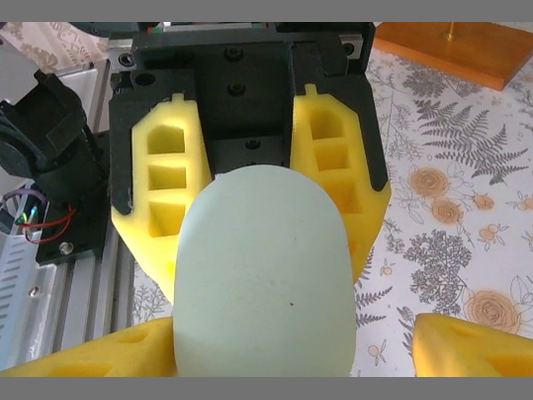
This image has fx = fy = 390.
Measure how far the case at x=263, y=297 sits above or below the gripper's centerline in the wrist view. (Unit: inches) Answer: up by 0.7
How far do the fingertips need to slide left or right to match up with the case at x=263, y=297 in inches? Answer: left by 0.3
